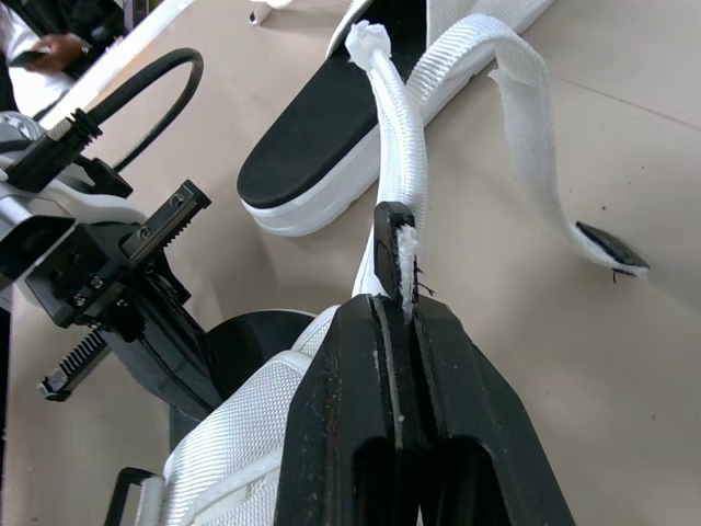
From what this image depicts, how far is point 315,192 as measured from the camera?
20.9cm

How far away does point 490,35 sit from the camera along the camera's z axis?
0.300 ft

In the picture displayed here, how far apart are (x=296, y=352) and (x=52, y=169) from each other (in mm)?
106

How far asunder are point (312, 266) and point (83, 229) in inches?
4.08

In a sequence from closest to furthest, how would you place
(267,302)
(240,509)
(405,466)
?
(405,466), (240,509), (267,302)

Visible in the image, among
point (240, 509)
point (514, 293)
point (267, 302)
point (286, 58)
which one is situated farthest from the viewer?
point (286, 58)

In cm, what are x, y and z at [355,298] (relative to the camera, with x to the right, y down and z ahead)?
(0.1, 0.6, 8.1)

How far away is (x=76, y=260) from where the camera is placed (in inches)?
6.83

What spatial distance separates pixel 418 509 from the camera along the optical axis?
0.061 m

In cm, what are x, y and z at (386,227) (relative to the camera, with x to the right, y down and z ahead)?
(0.6, -0.7, 8.0)

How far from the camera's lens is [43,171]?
0.146m

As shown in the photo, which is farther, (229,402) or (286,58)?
(286,58)

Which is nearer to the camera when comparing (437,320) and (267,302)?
(437,320)

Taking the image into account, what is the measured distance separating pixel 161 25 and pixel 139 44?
0.038m

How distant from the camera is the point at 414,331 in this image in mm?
73

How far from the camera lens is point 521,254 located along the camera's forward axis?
0.174m

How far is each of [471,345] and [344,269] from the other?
145mm

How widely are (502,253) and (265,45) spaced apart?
310mm

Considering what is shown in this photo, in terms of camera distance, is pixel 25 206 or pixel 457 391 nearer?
pixel 457 391

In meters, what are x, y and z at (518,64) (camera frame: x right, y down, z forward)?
(0.038, -0.047, 0.099)

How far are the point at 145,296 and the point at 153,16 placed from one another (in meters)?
0.555

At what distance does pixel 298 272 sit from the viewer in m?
0.228

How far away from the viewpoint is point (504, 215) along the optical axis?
0.617ft
